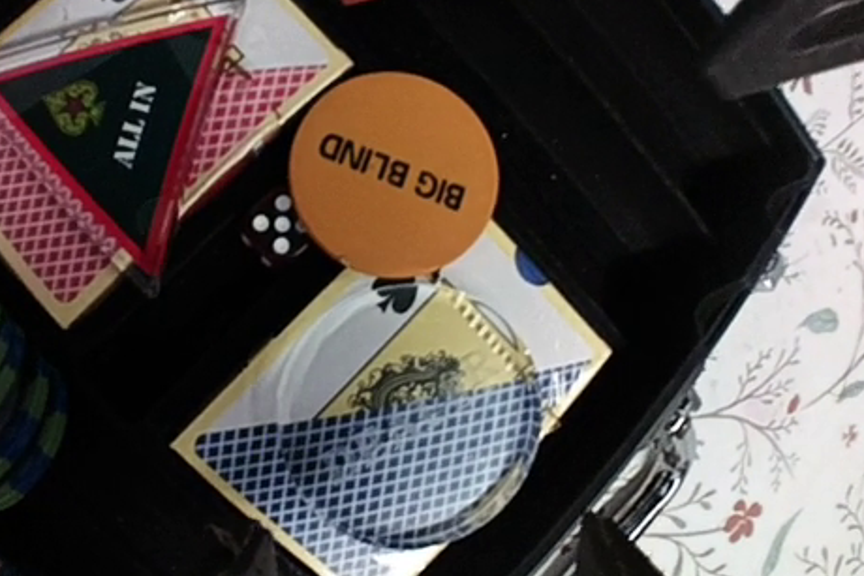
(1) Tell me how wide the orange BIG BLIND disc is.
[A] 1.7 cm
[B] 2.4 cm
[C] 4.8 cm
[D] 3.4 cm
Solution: [C] 4.8 cm
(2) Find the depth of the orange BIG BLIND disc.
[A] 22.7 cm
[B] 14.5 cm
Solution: [B] 14.5 cm
